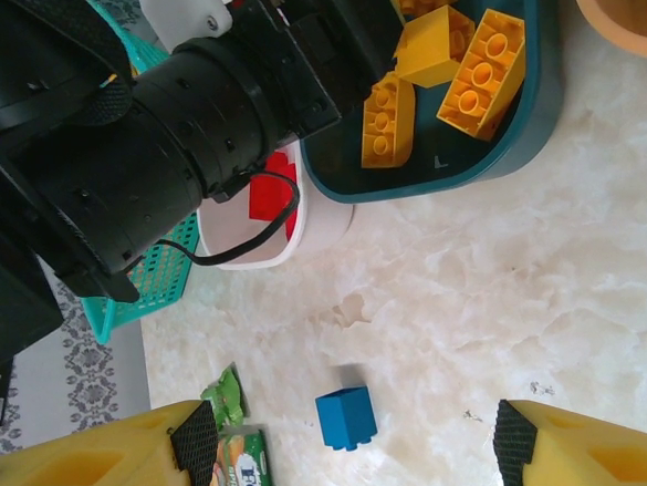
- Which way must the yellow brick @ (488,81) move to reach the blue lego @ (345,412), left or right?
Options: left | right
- left
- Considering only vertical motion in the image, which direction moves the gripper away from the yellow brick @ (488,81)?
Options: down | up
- down
